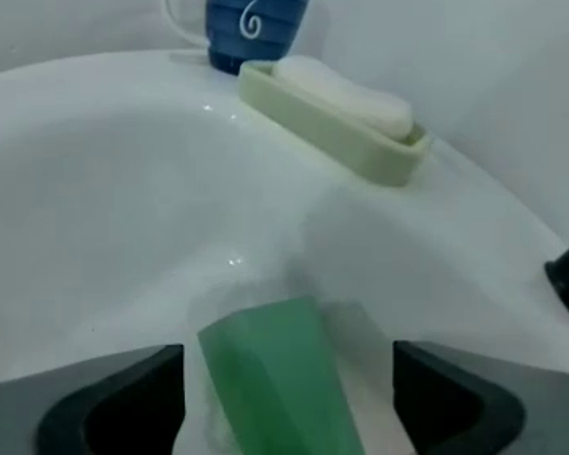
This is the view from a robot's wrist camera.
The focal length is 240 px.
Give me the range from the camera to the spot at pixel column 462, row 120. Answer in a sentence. Relative to the camera, the spot at pixel column 462, row 120 sits at a depth of 18.2 centimetres.
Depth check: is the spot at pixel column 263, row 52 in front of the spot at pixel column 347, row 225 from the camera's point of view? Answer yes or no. no
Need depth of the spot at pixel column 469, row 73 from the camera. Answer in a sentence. Looking through the camera, the spot at pixel column 469, row 73 is about 16.1 centimetres away.
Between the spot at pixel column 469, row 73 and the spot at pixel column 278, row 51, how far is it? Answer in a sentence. The spot at pixel column 278, row 51 and the spot at pixel column 469, row 73 sit about 16.9 centimetres from each other.
